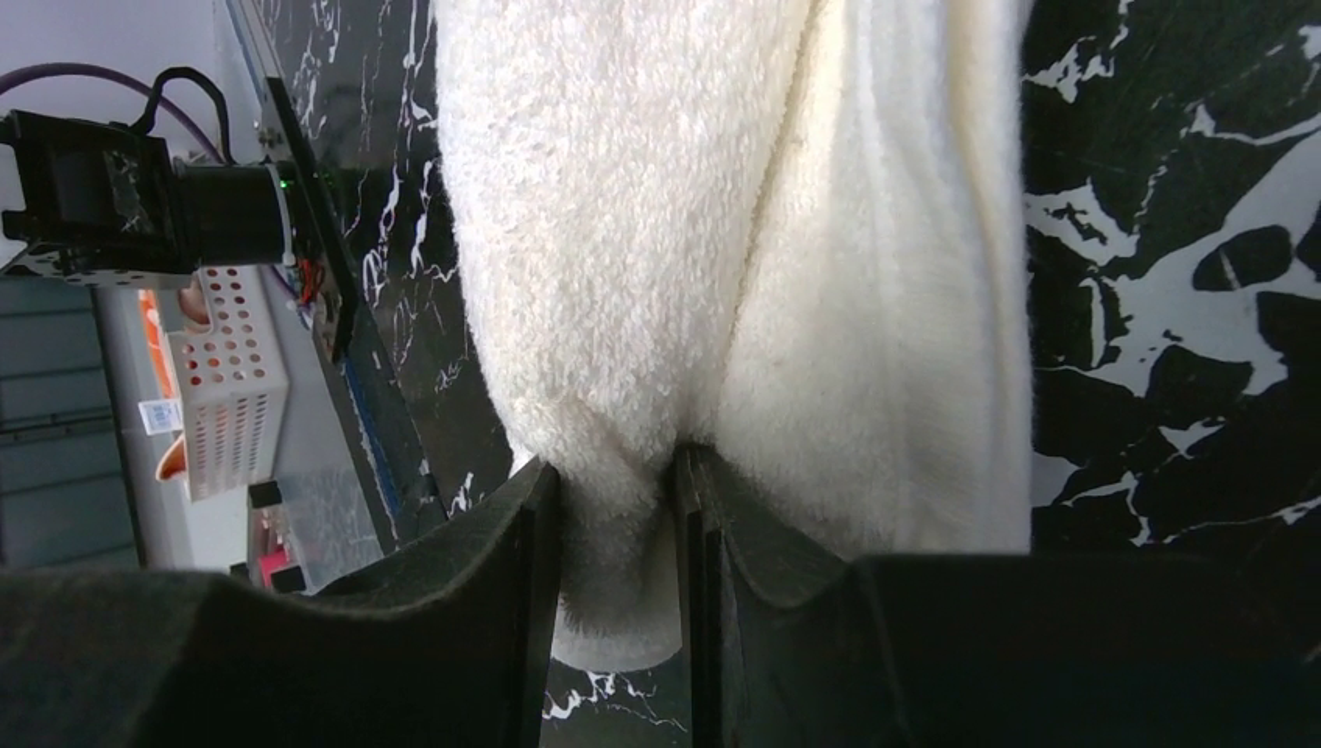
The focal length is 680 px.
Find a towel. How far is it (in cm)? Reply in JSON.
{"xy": [731, 164], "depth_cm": 12.2}
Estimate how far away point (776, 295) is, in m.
0.130
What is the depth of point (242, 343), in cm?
58.3
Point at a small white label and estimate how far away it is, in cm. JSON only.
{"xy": [162, 413], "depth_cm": 60.1}
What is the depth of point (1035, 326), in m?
0.100
